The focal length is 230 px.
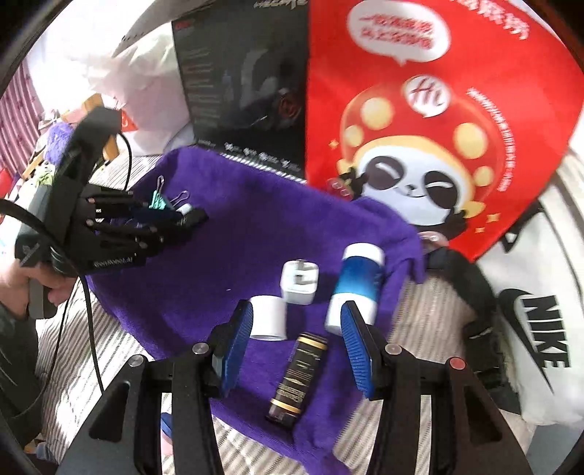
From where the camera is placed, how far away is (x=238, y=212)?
244mm

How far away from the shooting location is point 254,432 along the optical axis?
4.23 inches

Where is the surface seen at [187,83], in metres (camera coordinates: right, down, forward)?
(-0.155, -0.233, 0.226)

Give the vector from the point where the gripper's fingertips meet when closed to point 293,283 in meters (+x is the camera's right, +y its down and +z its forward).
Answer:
(-0.004, -0.009, 0.042)

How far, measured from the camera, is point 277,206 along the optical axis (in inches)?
9.45

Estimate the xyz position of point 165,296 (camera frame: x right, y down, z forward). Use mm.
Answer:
(-129, 48, 191)

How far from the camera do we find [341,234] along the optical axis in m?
0.22

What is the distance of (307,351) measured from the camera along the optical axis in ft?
0.53

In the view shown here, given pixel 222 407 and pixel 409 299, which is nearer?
pixel 222 407

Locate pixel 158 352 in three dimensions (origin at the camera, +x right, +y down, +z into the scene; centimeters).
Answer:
(-10.5, 7.9, 13.2)

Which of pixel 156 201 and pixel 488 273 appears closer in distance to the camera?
pixel 488 273

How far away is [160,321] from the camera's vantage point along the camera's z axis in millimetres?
177

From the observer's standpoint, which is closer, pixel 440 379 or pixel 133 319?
pixel 440 379

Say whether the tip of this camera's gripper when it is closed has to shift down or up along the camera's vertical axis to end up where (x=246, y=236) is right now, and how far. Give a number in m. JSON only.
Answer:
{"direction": "up", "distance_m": 0.048}

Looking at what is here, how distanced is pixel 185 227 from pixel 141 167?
0.24 meters

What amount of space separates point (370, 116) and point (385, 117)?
1.3 cm

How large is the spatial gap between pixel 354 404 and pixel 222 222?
0.703 ft

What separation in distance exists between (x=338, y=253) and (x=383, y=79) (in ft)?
0.53

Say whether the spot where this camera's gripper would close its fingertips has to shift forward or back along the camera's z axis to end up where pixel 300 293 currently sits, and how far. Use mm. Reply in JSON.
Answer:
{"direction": "forward", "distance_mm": 39}

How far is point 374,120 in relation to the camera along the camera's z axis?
156mm

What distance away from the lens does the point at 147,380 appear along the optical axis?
0.06m

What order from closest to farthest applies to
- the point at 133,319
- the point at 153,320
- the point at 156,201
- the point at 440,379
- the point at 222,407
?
the point at 440,379, the point at 222,407, the point at 133,319, the point at 153,320, the point at 156,201

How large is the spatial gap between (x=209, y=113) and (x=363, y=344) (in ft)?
1.07

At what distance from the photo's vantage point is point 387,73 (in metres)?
0.12

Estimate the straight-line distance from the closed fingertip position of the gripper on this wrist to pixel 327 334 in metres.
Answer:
0.06

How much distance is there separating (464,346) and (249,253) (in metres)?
0.24

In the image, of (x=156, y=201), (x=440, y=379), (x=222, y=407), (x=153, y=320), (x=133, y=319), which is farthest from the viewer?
(x=156, y=201)
